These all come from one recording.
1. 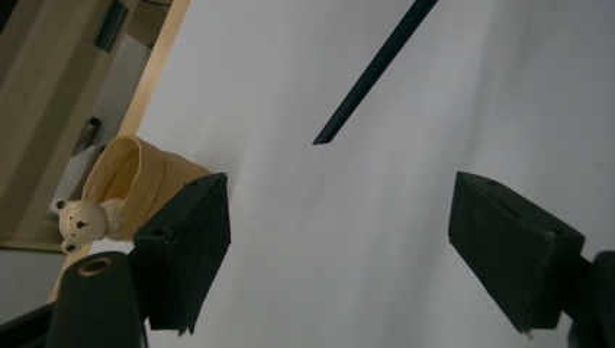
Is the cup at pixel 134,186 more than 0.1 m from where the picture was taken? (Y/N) Y
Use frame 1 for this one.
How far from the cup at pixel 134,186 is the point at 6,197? Roughly 1.248 m in a straight line.
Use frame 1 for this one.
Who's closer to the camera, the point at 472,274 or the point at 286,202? It looks like the point at 472,274 is nearer.
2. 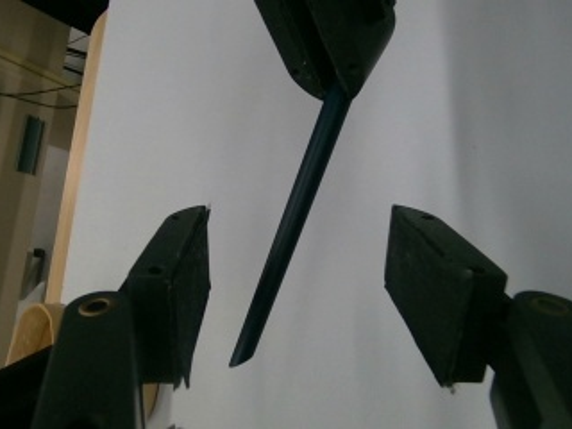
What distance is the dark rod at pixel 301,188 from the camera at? Depth: 0.110 m.
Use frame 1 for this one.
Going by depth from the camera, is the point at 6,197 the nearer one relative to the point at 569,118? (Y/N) N
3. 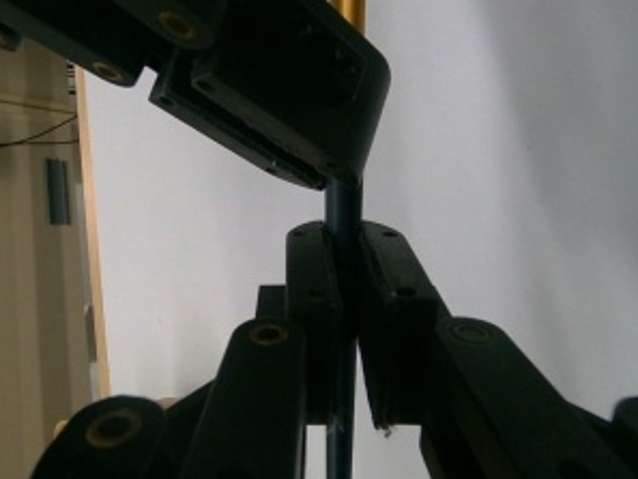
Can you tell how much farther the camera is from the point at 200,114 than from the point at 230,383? Looks like 0.025 m.
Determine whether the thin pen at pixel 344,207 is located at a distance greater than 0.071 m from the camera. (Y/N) Y
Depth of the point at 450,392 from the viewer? 0.068 m.
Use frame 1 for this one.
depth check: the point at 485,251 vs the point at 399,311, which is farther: The point at 399,311 is farther.
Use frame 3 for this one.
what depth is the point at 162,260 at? 0.330 m from the camera.
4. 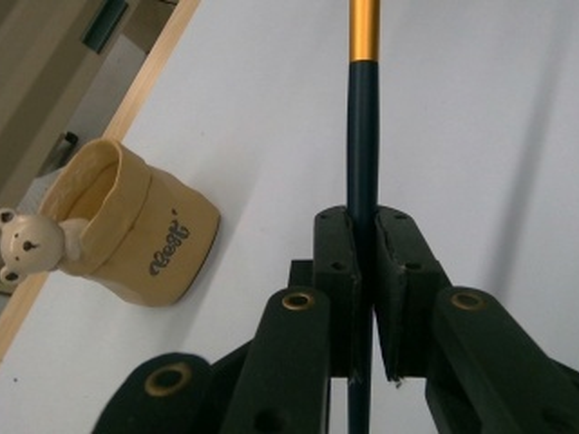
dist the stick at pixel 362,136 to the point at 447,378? The distance is about 0.053 m.
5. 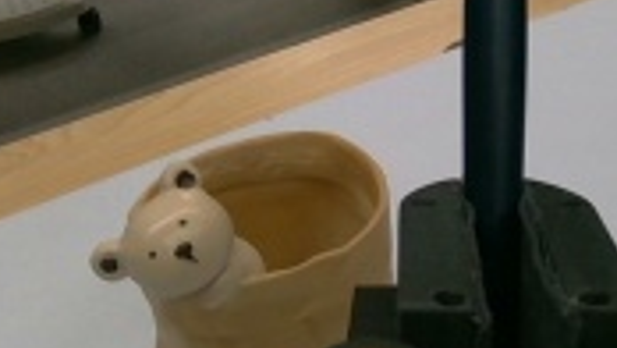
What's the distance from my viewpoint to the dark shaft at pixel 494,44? The depth is 0.089 m.
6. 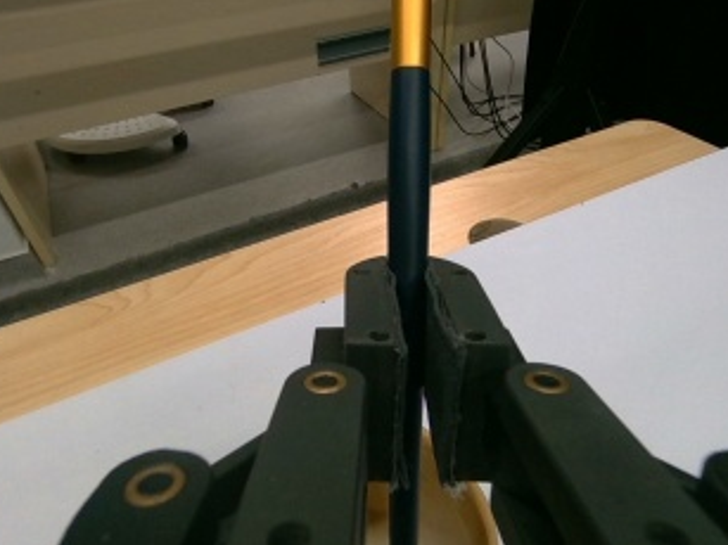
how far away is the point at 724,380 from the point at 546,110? I get 1.175 m.
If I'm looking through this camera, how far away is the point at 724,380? The point at 724,380 sits about 0.249 m away.
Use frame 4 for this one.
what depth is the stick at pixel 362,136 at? It's 0.088 m away.
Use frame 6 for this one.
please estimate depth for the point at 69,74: Maybe 1.056 m.
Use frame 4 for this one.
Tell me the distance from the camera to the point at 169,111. Maybe 0.364 m.
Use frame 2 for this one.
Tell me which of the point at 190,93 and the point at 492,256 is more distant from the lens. The point at 190,93 is deeper.
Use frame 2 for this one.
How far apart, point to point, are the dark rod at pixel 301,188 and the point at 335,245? Around 0.096 m, point to point.
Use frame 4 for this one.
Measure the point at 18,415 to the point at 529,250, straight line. Best guess: 0.363 m.
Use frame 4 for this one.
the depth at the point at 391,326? 0.078 m.
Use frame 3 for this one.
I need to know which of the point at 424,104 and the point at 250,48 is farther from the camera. It's the point at 424,104.
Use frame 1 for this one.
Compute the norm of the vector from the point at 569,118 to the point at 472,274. I get 0.093 m.
